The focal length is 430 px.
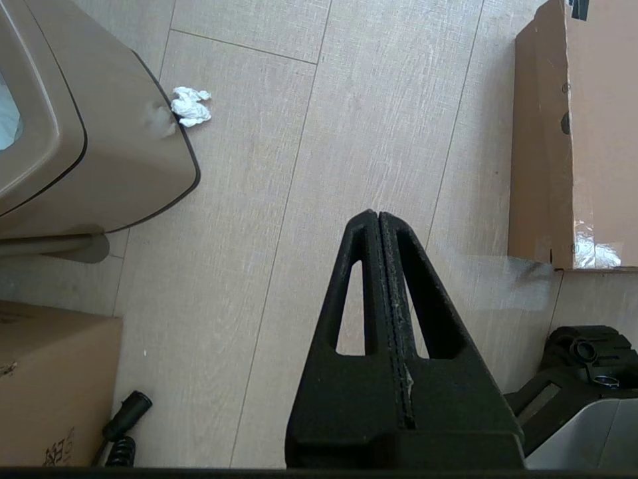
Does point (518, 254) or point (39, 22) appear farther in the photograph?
point (518, 254)

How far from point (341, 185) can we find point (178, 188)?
0.24 meters

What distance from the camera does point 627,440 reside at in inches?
15.67

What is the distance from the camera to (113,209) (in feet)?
1.78

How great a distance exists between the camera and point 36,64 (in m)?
0.33

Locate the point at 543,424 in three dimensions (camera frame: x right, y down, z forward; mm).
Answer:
(218, 179, 399)

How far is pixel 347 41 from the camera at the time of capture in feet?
2.13

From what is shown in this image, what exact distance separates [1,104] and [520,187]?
0.63 m

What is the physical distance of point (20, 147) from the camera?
330 millimetres

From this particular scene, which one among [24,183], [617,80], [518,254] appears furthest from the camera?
[518,254]

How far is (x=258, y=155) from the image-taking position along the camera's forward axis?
66.3 centimetres

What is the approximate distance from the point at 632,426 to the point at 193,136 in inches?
26.05

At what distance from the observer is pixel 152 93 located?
23.31 inches

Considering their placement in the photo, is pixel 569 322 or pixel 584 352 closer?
pixel 584 352

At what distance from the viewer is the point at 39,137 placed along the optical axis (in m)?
0.33

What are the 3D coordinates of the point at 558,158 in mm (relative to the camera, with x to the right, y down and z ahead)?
(289, -98, 501)

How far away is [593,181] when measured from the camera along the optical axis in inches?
18.37

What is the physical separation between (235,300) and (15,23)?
441 millimetres

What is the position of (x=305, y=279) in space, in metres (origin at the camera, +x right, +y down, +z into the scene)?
(-0.020, 0.061, 0.664)

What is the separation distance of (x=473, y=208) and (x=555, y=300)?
7.57 inches

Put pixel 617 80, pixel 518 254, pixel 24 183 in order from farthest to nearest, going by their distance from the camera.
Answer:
pixel 518 254, pixel 617 80, pixel 24 183

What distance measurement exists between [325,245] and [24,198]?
1.291 feet
